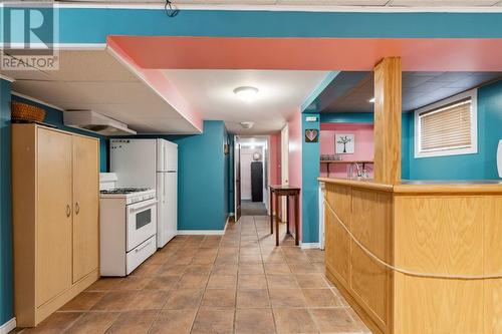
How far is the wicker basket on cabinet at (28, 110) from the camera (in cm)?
224.8
